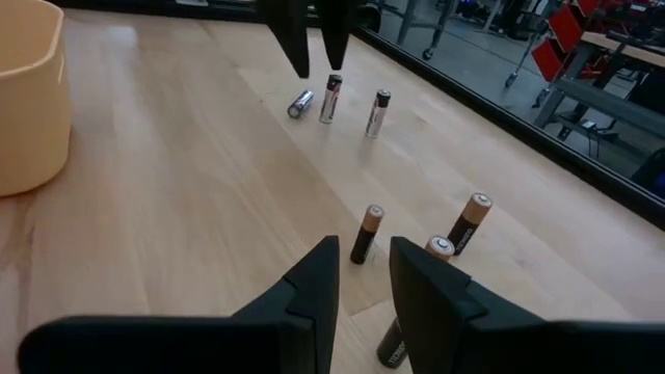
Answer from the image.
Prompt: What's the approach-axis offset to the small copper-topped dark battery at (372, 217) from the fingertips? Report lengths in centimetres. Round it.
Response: 7 cm forward.

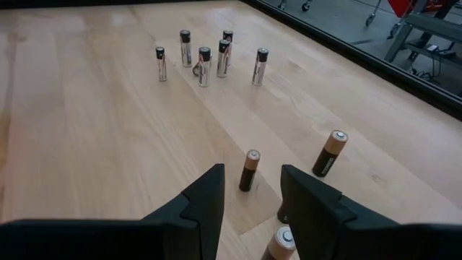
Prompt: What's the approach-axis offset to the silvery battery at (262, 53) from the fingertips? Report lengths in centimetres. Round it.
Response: 21 cm forward.

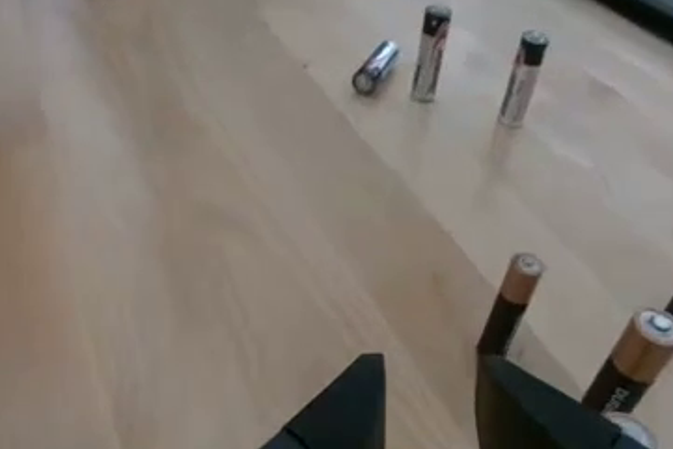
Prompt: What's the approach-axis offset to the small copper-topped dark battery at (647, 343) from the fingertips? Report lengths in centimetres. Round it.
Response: 4 cm forward.

